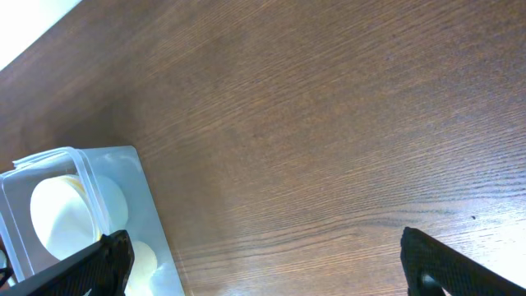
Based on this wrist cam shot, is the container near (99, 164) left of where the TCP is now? Yes
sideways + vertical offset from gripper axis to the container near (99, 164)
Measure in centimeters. 19.6 centimeters to the left; 8.1 centimeters down
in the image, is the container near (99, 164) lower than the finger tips No
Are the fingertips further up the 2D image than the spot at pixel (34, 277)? Yes
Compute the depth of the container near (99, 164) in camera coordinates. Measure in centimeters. 32.0 centimeters
